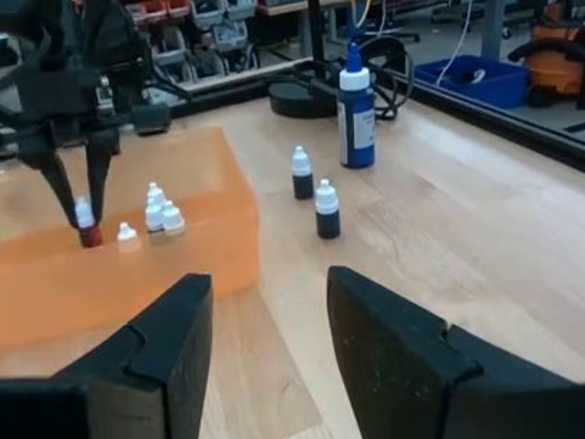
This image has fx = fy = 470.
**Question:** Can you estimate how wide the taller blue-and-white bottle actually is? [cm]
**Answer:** approx. 3 cm

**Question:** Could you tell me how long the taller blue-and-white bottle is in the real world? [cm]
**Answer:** approx. 12 cm

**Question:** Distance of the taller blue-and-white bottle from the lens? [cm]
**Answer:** approx. 43 cm

